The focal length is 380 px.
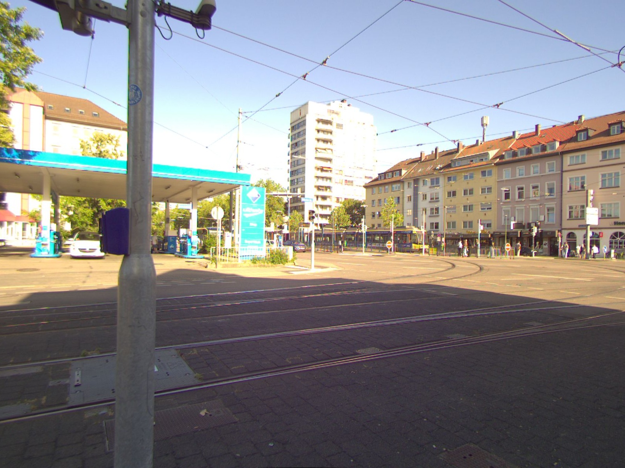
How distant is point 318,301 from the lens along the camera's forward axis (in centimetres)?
804

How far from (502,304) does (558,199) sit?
187 ft

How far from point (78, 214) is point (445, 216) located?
59.6m

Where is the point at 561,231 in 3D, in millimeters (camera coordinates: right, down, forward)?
(35357, -323, 55379)

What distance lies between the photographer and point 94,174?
22585 millimetres

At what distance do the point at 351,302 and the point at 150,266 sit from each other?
11.5 meters

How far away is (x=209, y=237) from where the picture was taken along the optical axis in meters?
34.5

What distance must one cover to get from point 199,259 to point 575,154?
181ft

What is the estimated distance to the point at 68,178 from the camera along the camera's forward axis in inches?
961

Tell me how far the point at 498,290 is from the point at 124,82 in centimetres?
1087

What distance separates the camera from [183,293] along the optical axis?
29.6 ft

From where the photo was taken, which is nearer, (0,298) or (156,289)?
(0,298)

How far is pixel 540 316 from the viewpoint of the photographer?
23.2 ft

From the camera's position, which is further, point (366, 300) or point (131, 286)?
point (131, 286)

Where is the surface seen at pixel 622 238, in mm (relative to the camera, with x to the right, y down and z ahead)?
(41602, 615, 52572)

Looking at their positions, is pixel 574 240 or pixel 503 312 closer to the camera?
pixel 503 312

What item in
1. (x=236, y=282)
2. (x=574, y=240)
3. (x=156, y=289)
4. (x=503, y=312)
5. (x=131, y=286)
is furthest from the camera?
(x=574, y=240)

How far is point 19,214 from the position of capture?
4460 centimetres

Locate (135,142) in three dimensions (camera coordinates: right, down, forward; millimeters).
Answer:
(-765, -379, 1646)

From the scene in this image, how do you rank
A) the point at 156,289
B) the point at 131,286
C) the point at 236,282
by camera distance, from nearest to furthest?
1. the point at 156,289
2. the point at 131,286
3. the point at 236,282

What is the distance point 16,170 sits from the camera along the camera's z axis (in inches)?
838

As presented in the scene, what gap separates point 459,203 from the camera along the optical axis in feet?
229

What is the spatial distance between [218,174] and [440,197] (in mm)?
58445
